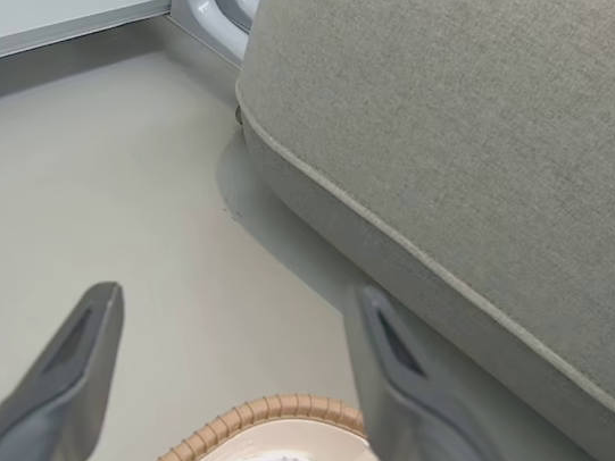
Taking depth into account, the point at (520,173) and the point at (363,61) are 0.112m apart.
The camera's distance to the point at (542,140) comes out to 0.315m.
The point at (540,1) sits 0.304m from the camera.
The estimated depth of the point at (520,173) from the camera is 0.326m.
